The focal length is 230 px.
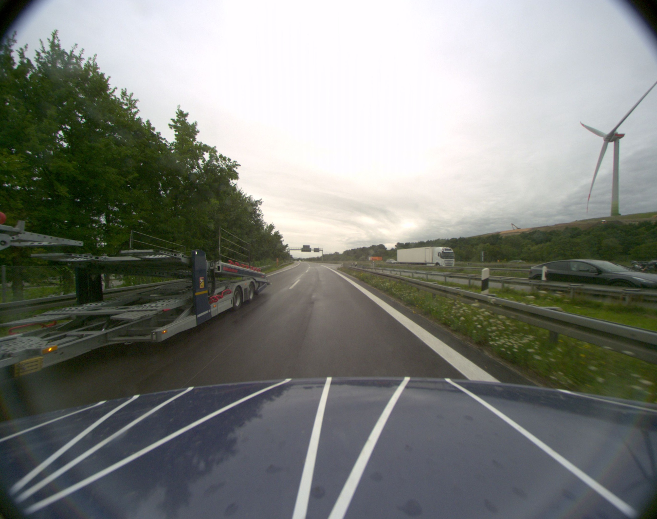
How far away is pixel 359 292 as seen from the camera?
11.4 meters

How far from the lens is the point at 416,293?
956cm

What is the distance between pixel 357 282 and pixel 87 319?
13149mm

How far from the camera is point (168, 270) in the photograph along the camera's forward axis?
18.0ft

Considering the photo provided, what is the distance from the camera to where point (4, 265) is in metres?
2.07

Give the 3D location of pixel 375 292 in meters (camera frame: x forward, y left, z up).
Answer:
(11.09, -2.21, -1.45)

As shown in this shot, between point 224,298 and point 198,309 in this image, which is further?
point 224,298

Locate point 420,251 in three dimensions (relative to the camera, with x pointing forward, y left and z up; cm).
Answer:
(4597, -1807, 213)

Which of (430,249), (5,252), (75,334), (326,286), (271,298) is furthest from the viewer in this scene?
(430,249)

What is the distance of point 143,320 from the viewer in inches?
164

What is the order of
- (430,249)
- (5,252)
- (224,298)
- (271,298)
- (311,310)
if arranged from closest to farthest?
(5,252) → (224,298) → (311,310) → (271,298) → (430,249)

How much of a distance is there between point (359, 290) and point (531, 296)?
7097 millimetres

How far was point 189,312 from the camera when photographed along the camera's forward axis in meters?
5.93

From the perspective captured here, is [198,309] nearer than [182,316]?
Yes

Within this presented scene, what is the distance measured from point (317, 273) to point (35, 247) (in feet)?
84.4

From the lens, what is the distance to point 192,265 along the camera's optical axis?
5032 millimetres

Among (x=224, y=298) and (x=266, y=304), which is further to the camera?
(x=266, y=304)

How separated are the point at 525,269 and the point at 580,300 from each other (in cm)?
593

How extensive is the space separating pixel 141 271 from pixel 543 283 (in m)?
13.7

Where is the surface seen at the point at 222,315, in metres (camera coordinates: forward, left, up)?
(6.28, 2.92, -1.46)

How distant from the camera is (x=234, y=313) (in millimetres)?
7212

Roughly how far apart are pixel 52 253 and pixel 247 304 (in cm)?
613

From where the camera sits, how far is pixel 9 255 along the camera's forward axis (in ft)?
6.95
